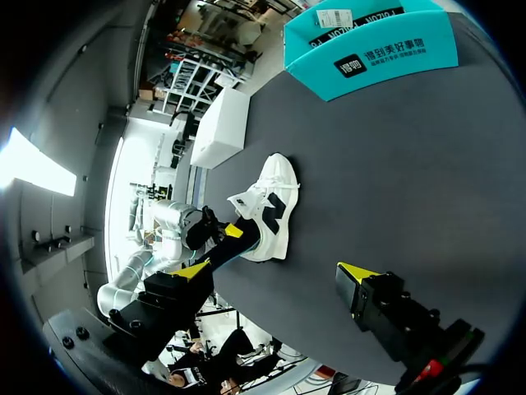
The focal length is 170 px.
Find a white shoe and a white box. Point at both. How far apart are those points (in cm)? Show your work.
White shoe: at (269, 202), depth ≈ 40.9 cm
White box: at (219, 139), depth ≈ 62.1 cm
Difference in the image plane ≈ 31.8 cm
Depth difference = 62.1 - 40.9 = 21.2 cm
Distance = √(difference in the image plane² + depth difference²) = √(31.8² + 21.2²) = 38.2 cm
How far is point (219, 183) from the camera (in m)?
0.861
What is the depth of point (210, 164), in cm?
88.7
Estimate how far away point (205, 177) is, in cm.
108.8
